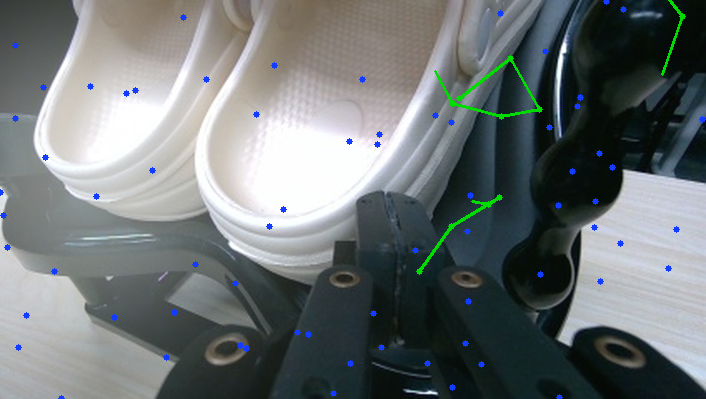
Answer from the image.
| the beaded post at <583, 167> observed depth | 7.0 centimeters |
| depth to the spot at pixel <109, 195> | 15.2 centimeters |
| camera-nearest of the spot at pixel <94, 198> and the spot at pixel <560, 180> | the spot at pixel <560, 180> |
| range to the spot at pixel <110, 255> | 16.4 centimeters |
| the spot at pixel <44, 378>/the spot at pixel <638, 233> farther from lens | the spot at pixel <638, 233> |
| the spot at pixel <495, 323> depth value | 5.7 centimeters |
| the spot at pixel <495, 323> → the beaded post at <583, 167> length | 3.6 centimeters |
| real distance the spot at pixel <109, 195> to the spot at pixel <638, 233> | 38.5 centimeters |
